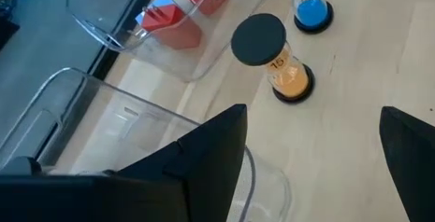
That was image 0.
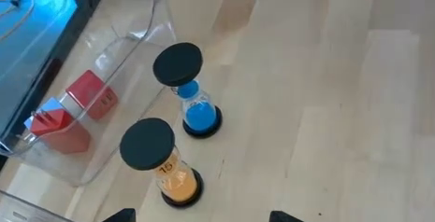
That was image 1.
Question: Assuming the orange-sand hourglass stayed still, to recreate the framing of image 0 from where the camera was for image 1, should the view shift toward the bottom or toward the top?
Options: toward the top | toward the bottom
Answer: toward the bottom

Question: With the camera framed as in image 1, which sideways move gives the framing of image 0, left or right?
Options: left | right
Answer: left

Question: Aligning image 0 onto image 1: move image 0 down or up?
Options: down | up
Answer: down

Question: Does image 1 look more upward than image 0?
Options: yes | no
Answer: yes

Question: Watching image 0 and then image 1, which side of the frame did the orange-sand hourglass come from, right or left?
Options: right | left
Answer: right

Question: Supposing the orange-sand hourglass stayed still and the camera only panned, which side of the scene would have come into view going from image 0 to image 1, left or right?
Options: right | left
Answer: right

